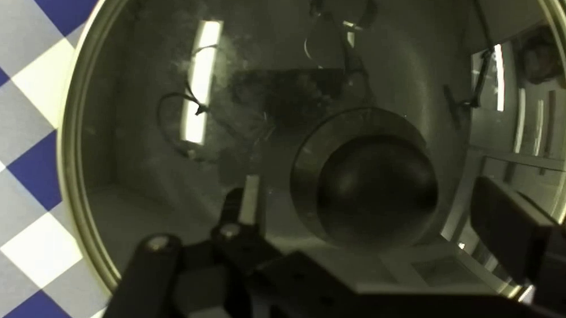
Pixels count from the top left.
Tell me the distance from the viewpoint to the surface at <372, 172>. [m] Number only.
0.148
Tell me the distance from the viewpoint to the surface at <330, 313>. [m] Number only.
0.083
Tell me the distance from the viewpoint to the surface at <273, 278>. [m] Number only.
0.093
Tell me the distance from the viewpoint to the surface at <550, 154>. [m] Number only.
0.207
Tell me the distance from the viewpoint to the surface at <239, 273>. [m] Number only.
0.107
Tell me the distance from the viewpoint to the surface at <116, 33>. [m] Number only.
0.176
